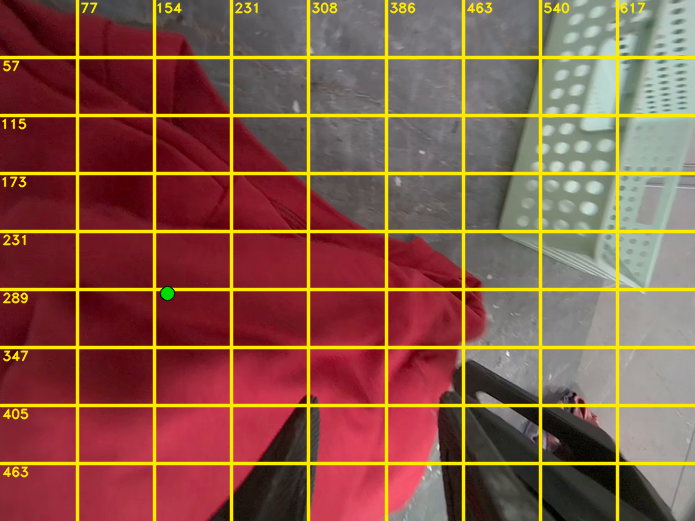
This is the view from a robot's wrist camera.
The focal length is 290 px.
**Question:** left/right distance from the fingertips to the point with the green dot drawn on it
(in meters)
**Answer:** left: 0.075

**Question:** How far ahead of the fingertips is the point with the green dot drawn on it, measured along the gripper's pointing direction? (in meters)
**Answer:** 0.025

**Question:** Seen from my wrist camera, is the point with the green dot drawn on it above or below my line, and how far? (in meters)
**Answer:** up: 0.028

